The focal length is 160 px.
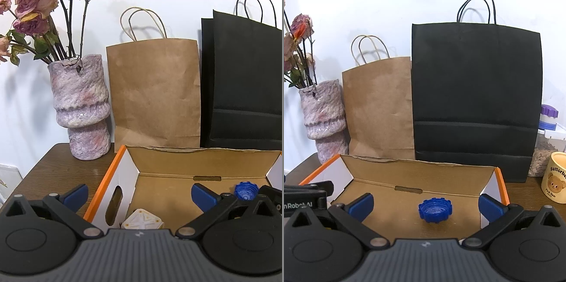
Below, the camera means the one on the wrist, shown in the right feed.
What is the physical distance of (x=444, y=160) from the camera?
332mm

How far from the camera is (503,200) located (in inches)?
7.02

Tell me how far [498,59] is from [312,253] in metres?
0.325

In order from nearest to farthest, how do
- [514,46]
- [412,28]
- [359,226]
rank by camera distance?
[359,226] < [514,46] < [412,28]

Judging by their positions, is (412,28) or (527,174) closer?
(412,28)

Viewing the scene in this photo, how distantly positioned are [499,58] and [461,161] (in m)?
0.218

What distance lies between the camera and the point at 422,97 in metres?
0.295

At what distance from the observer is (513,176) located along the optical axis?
30.8 cm

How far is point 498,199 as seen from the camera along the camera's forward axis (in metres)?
0.196

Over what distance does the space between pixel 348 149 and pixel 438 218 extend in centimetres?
36.1

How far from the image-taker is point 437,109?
0.297 metres

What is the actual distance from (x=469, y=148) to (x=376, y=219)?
0.721 feet

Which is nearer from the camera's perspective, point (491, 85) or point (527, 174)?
point (491, 85)

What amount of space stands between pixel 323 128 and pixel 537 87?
493mm

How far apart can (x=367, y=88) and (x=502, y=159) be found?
34.2 cm

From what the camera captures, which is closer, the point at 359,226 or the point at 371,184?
the point at 359,226

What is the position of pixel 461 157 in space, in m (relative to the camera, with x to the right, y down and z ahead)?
(0.073, 0.032, 0.322)

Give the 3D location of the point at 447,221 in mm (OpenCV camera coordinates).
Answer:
(36, 128, 235)

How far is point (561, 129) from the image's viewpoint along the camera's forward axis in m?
0.275

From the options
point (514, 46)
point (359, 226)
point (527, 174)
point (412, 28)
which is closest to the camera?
point (359, 226)

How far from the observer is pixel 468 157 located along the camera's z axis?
0.319 metres

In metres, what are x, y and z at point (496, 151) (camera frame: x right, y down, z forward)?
(0.144, 0.019, 0.301)

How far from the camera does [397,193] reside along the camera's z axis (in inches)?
11.89
